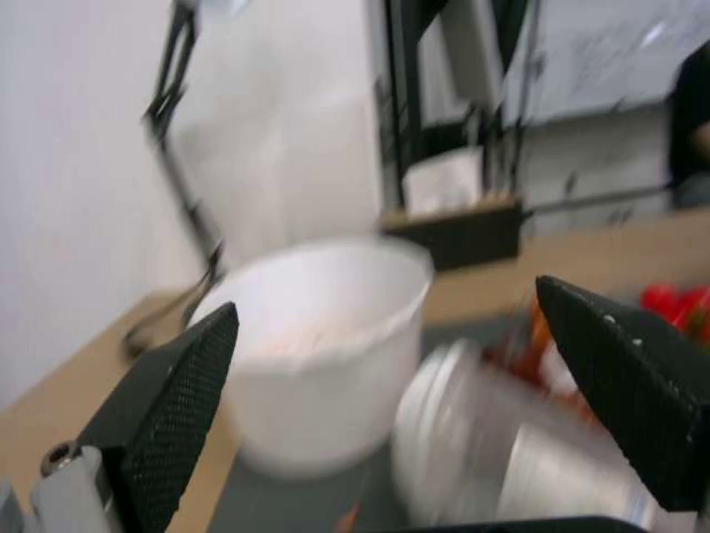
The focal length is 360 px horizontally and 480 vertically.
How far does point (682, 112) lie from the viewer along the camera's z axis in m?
1.60

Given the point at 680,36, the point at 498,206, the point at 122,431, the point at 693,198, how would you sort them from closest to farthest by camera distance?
the point at 122,431 → the point at 498,206 → the point at 693,198 → the point at 680,36

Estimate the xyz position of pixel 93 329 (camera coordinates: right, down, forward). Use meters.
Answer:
(-0.566, 0.097, 0.762)

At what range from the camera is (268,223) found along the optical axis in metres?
0.68

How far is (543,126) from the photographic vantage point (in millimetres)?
2337

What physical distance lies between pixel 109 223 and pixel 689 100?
7.253ft

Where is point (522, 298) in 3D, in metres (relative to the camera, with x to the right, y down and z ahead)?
(0.225, 0.029, 0.481)

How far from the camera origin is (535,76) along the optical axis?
6.973 ft

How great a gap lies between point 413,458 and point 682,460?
0.14 metres

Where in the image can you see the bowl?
(325, 356)

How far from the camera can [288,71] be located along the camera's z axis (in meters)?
0.61

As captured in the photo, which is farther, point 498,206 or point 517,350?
point 498,206

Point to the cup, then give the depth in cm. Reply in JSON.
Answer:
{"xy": [473, 446], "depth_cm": 18.8}

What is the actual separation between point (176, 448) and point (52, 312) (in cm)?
91.4

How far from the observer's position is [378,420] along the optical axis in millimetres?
299

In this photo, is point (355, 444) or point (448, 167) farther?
point (448, 167)

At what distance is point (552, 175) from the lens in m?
2.42

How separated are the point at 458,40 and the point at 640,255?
866mm

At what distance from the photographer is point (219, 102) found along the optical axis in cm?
63.3
